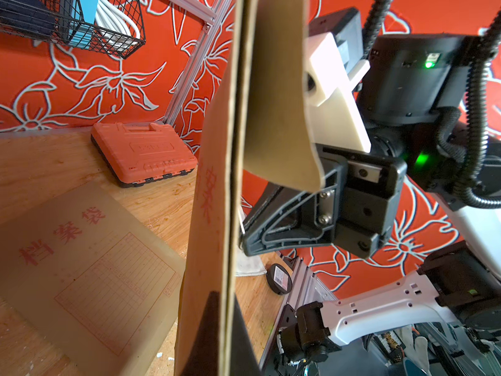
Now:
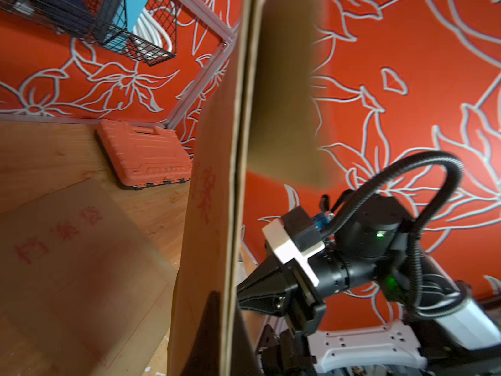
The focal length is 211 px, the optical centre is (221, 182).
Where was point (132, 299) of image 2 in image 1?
[139, 289]
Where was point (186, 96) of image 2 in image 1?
[179, 88]
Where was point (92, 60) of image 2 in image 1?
[76, 67]
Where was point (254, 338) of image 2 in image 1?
[273, 319]
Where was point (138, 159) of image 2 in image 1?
[135, 156]
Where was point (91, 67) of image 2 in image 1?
[76, 74]
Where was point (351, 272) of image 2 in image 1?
moved
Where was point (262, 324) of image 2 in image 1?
[281, 305]
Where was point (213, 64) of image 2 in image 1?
[200, 49]
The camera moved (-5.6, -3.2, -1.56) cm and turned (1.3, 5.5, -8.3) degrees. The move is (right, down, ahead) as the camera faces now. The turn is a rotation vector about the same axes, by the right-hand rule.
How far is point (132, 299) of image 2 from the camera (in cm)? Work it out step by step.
In image 1: (139, 289)
Lens distortion: small, but non-square pixels can throw off triangulation
Depth ≈ 40.9 cm
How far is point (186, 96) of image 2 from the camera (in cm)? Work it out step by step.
In image 1: (179, 88)
Lens distortion: small, but non-square pixels can throw off triangulation
Depth ≈ 82.9 cm
